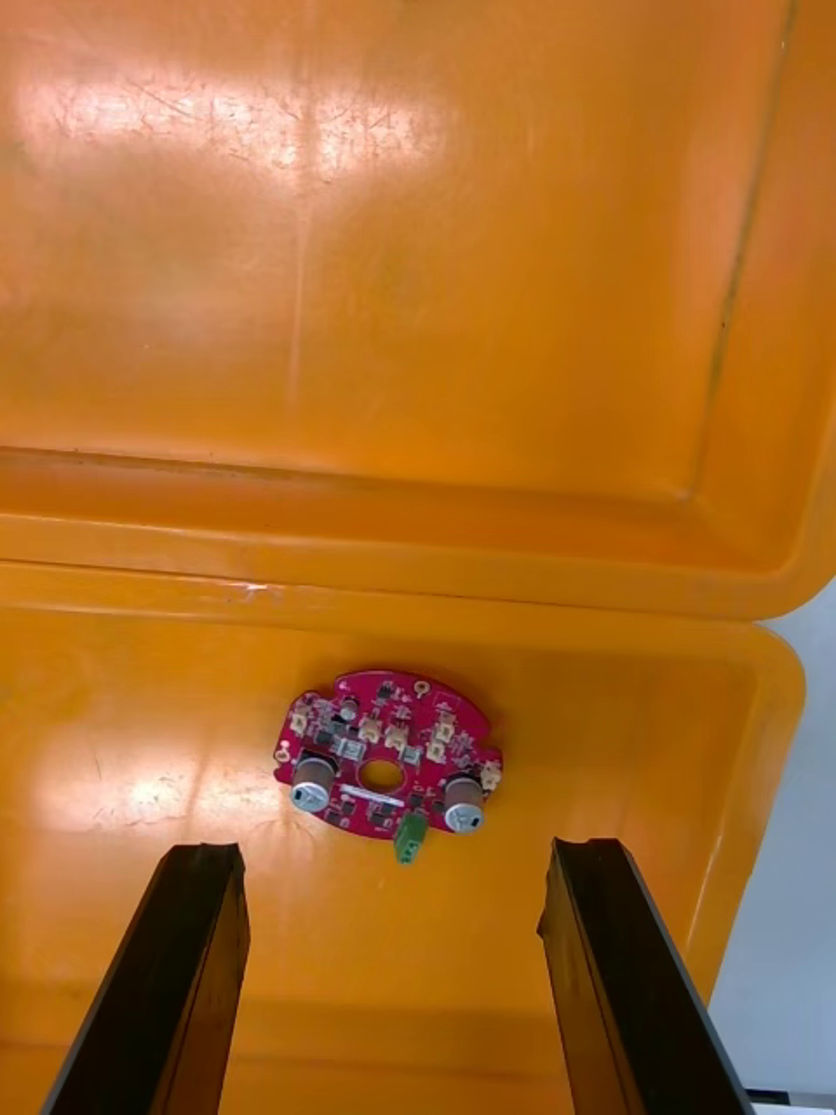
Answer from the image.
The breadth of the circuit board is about 3.6 inches.
